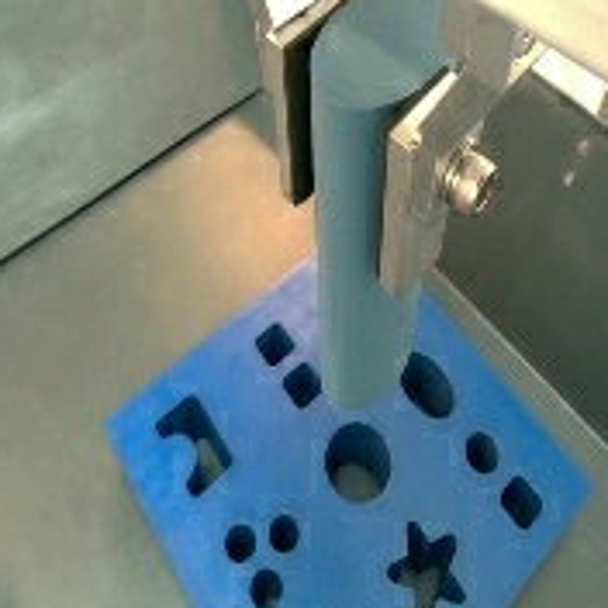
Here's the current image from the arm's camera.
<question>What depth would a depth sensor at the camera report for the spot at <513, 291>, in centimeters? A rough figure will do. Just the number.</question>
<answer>43</answer>
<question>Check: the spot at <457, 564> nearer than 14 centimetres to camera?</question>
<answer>No</answer>
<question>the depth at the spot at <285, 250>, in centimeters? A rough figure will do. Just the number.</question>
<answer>49</answer>
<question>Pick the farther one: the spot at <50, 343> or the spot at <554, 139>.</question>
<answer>spot at <50, 343></answer>
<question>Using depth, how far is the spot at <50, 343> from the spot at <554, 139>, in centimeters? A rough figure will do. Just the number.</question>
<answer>41</answer>
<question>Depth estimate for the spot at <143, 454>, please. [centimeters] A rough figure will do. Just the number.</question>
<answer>35</answer>
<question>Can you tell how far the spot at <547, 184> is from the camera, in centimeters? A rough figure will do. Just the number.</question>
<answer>39</answer>
